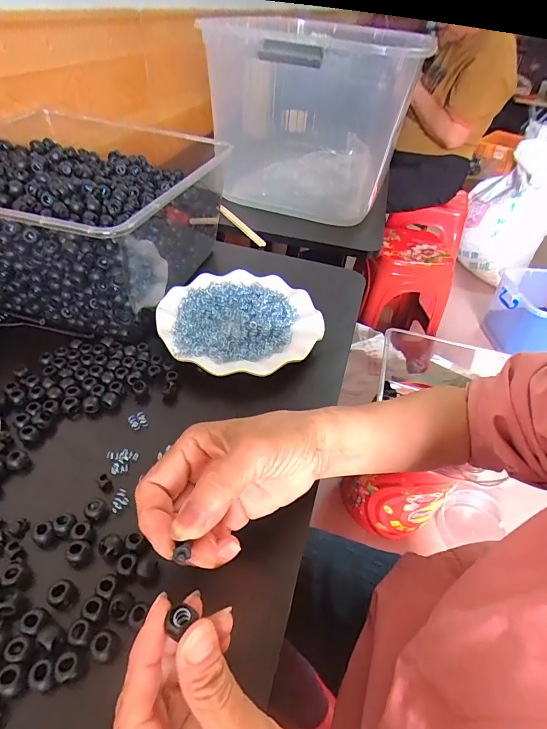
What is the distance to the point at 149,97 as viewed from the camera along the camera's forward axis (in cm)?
88.7

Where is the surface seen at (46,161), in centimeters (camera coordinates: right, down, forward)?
(-25.1, -22.4, 42.7)

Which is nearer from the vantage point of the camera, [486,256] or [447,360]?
[447,360]

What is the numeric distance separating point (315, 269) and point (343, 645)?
1.636 ft

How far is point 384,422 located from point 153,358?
0.797 ft

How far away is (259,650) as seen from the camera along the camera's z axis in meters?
0.452

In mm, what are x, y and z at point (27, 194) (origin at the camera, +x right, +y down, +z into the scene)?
(-248, -172, 391)

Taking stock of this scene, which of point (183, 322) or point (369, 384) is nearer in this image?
point (183, 322)

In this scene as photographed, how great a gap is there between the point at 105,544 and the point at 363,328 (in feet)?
3.474

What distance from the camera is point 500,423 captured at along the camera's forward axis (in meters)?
0.312

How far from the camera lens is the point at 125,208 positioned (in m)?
0.418

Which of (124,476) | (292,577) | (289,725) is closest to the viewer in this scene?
(124,476)

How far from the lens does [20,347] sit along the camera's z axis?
0.476 m

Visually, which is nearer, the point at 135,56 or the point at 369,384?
the point at 135,56

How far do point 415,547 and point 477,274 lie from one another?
161.0 centimetres

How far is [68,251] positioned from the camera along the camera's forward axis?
0.357 m

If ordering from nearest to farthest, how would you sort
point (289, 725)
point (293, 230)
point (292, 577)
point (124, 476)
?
point (124, 476), point (292, 577), point (289, 725), point (293, 230)

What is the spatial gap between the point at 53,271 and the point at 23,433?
16.1 centimetres

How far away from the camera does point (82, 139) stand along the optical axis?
1.909 feet

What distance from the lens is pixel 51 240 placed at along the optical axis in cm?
36.2

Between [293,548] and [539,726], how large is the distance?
0.322m

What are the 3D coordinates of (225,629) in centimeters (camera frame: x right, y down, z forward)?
(-2.4, 13.1, 19.1)

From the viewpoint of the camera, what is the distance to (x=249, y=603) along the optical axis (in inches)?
18.69
